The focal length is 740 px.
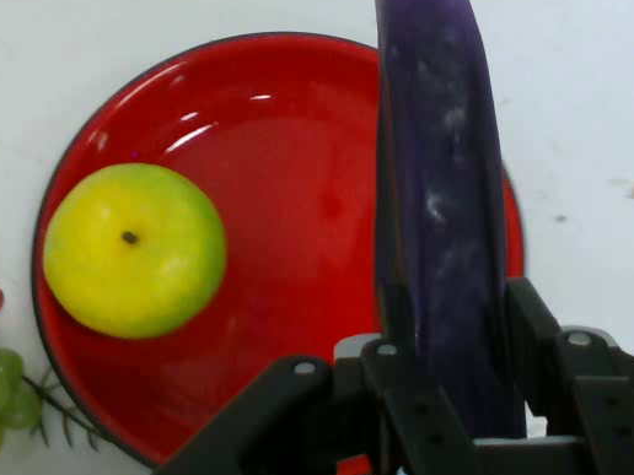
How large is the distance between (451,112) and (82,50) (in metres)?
0.307

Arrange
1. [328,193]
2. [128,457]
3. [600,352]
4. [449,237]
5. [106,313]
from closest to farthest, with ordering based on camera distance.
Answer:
[600,352], [449,237], [106,313], [128,457], [328,193]

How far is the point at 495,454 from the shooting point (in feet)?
0.379

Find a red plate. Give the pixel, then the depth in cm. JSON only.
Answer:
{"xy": [275, 114], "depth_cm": 41.8}

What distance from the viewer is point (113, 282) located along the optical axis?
32.5cm

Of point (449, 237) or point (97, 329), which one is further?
point (97, 329)

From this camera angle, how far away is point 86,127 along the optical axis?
381 millimetres

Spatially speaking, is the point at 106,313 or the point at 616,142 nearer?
the point at 106,313

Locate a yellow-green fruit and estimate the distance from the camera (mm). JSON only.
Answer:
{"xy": [134, 251], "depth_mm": 329}

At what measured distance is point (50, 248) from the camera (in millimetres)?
333

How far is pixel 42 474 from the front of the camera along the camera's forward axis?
0.364 meters

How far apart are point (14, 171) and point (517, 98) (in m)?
0.287

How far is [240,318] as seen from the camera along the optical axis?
0.386 meters

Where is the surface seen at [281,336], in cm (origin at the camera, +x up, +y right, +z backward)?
(-5.1, -1.8, -38.4)

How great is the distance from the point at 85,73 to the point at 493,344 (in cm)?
32.9

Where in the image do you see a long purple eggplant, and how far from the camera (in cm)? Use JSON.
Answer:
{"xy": [440, 177], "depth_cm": 19.0}

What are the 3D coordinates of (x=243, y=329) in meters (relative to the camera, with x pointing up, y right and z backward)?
(-0.048, -0.038, -0.384)

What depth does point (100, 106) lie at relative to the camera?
38.9cm

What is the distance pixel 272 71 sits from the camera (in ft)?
1.349

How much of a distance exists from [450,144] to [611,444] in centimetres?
10.2
